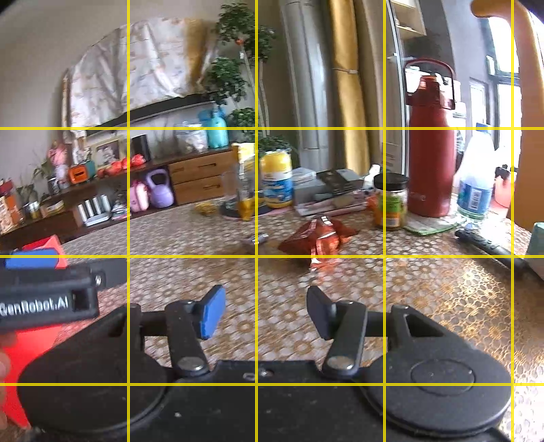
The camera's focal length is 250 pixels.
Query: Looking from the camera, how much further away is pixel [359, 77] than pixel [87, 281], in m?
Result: Estimated 1.17m.
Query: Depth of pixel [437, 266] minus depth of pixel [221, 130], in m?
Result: Depth difference is -1.25m.
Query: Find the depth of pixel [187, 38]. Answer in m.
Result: Around 1.30m.
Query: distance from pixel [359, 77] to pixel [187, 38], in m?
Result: Best guess: 1.17m.
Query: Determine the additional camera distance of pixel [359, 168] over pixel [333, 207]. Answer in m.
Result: Roughly 1.00m farther from the camera.
